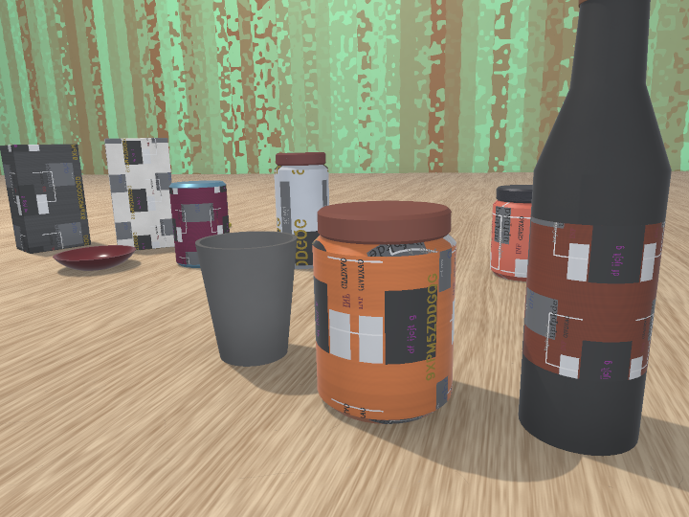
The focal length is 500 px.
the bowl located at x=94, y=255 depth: 71 centimetres
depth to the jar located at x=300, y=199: 62 centimetres
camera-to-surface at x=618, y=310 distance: 23 centimetres
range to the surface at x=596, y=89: 23 centimetres
